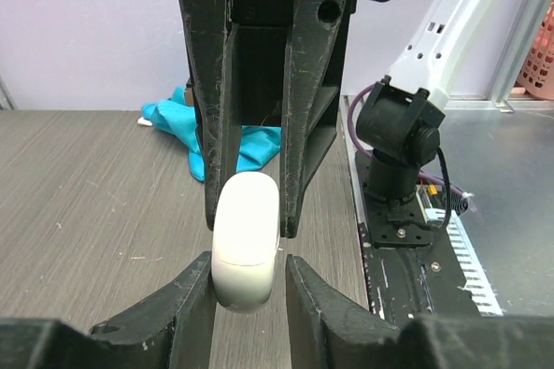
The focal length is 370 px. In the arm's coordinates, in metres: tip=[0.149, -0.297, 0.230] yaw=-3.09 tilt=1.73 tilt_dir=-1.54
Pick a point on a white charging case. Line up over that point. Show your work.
White charging case: at (248, 214)
Going straight down, the gripper lands at: (249, 259)
Error right in the picture ≈ 0.002 m
Error up in the picture ≈ -0.014 m (measured in the arm's xy plane; from this camera angle, the point appears above the landing spot)
Picture right, in the arm's axes = (cos(yaw), sin(yaw)) = (cos(-3.09), sin(-3.09)) = (-0.999, -0.052)
Picture up, in the arm's axes = (-sin(yaw), cos(yaw)) = (0.052, -0.999)
Move = error right · picture right + error up · picture up = 0.002 · (-0.999, -0.052) + (-0.014) · (0.052, -0.999) = (-0.003, 0.014) m
Goal = tip + move = (0.149, -0.297) + (-0.003, 0.014) = (0.146, -0.283) m
Distance to move = √((-0.003)² + 0.014²) = 0.014 m
Lined up before moving (within 0.02 m)? 0.014 < 0.02, so yes
